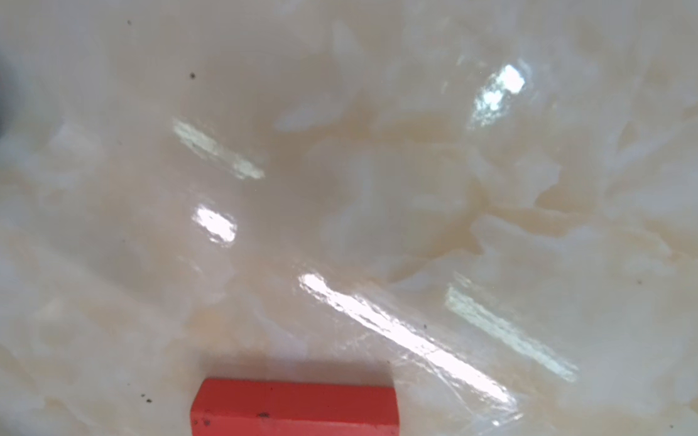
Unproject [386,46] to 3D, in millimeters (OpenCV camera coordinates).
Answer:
(8, -36, 101)

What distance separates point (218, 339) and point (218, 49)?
0.076m

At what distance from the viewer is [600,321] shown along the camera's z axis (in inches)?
4.77

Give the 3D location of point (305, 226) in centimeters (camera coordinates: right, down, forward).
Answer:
(-1.2, 0.2, 11.3)

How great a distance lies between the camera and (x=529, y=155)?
0.355 ft

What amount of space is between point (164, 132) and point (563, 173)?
0.099 meters

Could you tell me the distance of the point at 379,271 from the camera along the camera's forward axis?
117 millimetres

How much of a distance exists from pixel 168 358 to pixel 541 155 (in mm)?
119

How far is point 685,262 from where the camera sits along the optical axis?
11.6 centimetres

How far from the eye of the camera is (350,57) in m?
0.101

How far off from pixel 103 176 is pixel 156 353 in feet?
0.174

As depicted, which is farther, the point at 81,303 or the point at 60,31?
the point at 81,303

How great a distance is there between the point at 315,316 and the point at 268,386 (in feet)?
0.085

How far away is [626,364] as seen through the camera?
12.5 centimetres

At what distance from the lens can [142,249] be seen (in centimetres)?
11.5

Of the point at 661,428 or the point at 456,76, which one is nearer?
the point at 456,76

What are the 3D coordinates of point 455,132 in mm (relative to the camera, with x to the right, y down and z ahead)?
(25, -19, 106)

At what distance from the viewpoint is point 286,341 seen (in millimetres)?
124

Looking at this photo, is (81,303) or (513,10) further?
(81,303)

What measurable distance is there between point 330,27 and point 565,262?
8.2 cm

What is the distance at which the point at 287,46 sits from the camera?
0.329 ft
